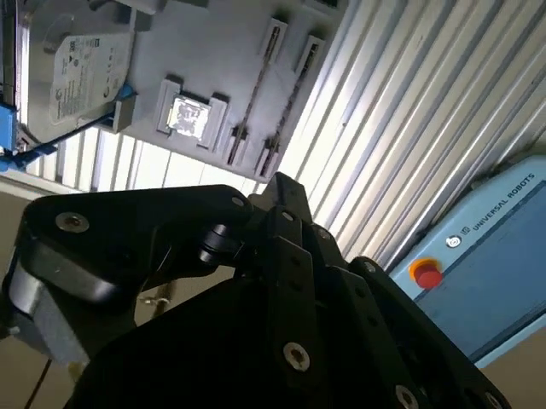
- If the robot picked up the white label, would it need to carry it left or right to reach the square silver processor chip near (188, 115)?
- Right
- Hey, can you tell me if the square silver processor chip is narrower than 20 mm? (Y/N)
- N
